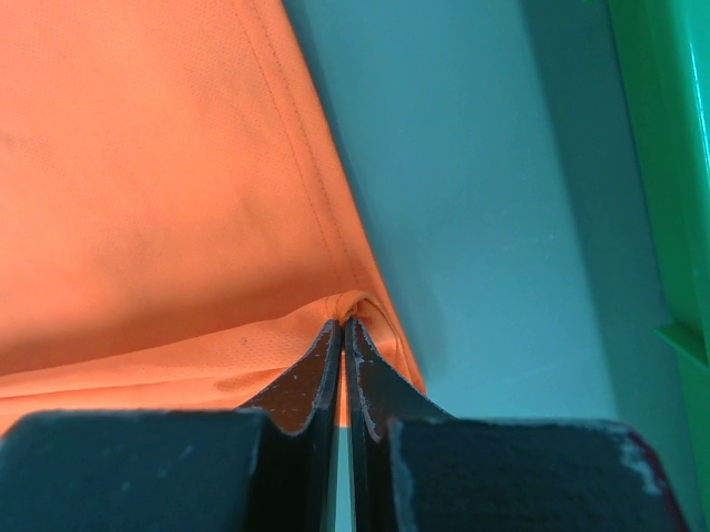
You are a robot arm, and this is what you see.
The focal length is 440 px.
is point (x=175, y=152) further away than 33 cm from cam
no
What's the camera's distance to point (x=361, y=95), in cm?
16.5 cm
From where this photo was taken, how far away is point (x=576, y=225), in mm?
172 mm
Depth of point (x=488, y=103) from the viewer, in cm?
16.2 cm
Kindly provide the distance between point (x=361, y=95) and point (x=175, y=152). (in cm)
7.9 cm
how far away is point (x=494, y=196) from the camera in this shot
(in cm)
17.2 cm
